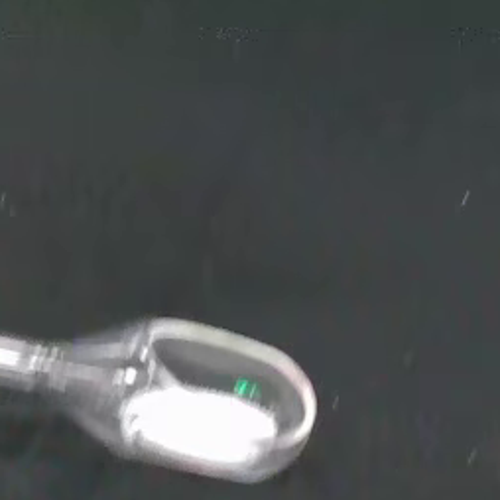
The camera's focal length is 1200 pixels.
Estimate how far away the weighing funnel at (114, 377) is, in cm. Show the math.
True size ~ 3.4 cm
Opposite edges: (100, 444), (125, 327)
Apparent size = sqrt((125 - 100)**2 + (444 - 327)**2) = 120 px
Distance = focal length * true size / apparent size = 1200 * 3.4 / 120 = 34.0 cm
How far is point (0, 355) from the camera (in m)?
0.332
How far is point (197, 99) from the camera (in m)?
0.468
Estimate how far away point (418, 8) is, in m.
0.552
